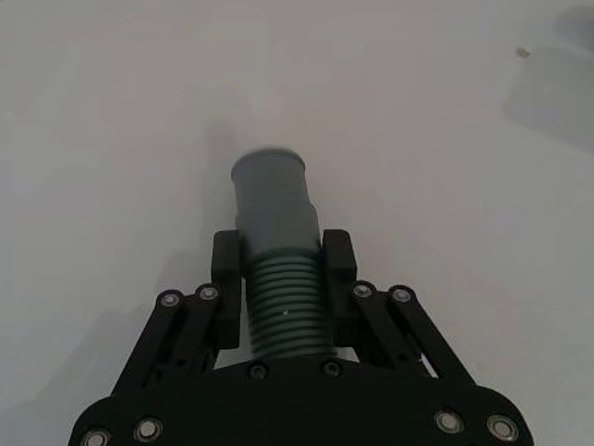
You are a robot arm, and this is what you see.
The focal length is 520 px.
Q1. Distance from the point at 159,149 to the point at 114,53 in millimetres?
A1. Around 53 mm, point to point.

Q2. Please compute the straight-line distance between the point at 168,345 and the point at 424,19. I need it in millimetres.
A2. Around 191 mm.

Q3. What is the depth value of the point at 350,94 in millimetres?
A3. Looks like 211 mm.

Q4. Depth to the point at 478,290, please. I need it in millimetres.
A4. Around 178 mm.

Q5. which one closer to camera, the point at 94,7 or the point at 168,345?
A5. The point at 168,345 is closer to the camera.

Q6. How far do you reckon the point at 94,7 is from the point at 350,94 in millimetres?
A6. Close to 118 mm.

